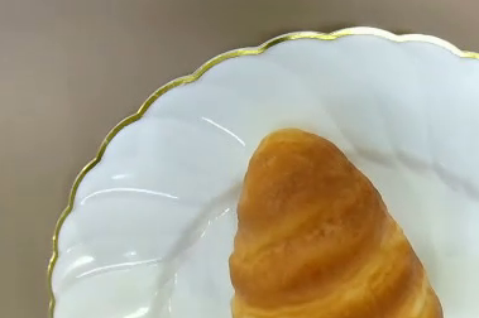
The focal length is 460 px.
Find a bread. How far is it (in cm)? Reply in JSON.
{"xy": [334, 302], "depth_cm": 12.3}
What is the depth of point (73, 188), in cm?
13.6
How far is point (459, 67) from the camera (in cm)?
12.3
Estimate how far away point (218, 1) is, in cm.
12.6
